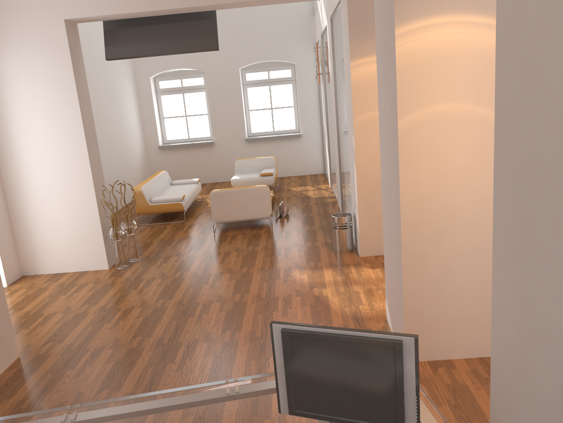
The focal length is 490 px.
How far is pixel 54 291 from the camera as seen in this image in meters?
5.60

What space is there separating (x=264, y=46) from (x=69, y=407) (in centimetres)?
1021

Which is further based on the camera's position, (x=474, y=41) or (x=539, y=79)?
(x=474, y=41)

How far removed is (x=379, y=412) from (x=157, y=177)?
26.7 ft

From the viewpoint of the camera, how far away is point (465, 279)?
339 centimetres

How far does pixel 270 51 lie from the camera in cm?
1121

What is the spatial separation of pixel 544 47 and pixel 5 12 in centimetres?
595

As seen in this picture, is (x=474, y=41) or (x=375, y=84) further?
(x=375, y=84)

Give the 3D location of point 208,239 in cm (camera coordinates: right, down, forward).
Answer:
(-107, 41, 710)

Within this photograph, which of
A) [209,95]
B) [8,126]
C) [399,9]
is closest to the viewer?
[399,9]

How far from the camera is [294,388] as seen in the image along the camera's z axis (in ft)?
5.86

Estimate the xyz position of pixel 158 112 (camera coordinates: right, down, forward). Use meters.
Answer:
(-3.00, -2.41, 11.86)

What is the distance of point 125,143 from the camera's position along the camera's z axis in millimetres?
10423

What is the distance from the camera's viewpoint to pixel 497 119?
1.61 meters

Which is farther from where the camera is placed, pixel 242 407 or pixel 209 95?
pixel 209 95

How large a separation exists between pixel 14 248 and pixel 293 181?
20.8 ft

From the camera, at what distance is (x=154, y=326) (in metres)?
4.48

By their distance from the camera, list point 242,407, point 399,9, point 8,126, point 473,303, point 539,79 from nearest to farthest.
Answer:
point 539,79, point 242,407, point 399,9, point 473,303, point 8,126

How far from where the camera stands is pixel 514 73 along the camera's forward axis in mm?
1461

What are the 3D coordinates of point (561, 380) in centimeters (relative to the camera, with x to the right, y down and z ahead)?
(76, 46, 133)

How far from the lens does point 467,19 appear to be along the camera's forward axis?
9.81 feet

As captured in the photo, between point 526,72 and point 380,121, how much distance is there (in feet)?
7.89

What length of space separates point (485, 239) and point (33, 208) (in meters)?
5.21
